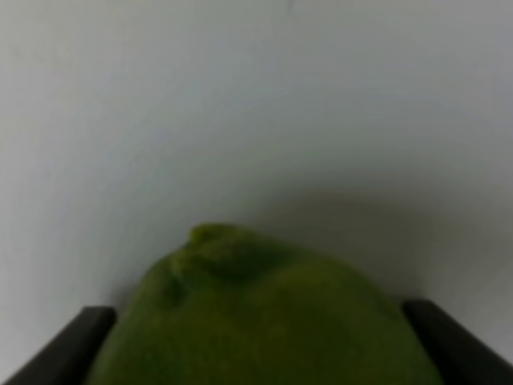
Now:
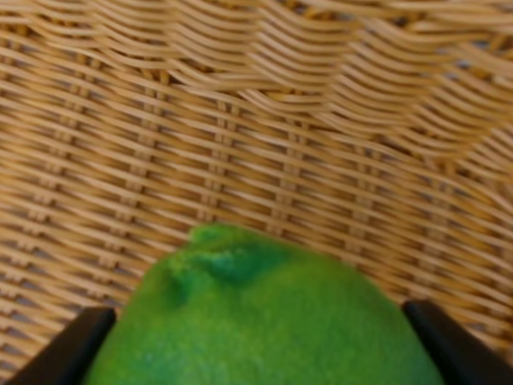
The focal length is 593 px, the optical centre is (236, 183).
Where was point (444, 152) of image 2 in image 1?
out of view
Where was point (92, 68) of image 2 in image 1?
out of view
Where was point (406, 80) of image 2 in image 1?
out of view
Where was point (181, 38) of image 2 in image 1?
out of view
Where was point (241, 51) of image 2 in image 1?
out of view
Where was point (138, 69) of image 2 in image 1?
out of view
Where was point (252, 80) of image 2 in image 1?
out of view
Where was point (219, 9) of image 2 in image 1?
out of view
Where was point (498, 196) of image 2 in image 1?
out of view
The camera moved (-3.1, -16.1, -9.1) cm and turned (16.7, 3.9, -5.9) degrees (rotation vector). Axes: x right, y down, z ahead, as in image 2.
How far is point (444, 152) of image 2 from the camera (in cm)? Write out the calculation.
Same point in image 1: out of view, so can't triangulate
Estimated depth ≈ 18.8 cm
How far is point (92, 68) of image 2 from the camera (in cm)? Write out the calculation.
Same point in image 1: out of view, so can't triangulate
Estimated depth ≈ 18.9 cm
